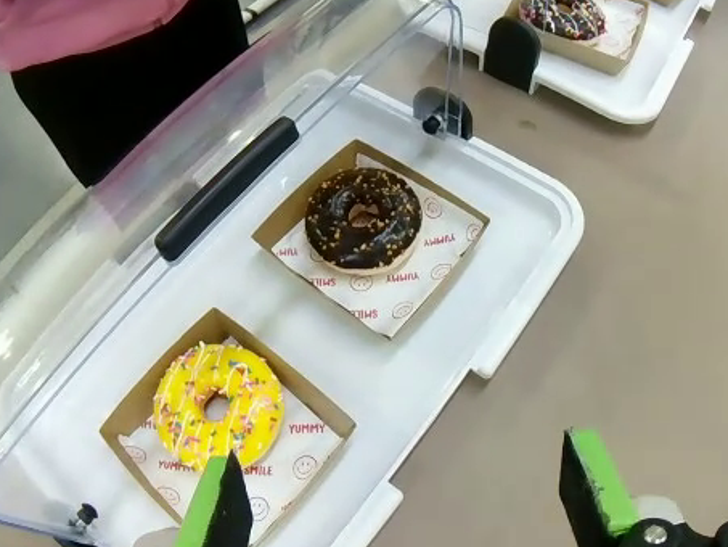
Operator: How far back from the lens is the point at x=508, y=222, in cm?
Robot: Its depth is about 47.7 cm.
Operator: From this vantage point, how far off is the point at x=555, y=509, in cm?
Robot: Around 37.2 cm.
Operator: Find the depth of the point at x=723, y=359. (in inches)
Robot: It's 16.2 in away.
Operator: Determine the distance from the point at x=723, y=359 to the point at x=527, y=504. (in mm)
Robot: About 206 mm, straight-line.
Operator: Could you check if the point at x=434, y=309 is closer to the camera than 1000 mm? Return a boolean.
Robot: true
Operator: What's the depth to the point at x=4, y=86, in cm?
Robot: Depth: 204.0 cm.
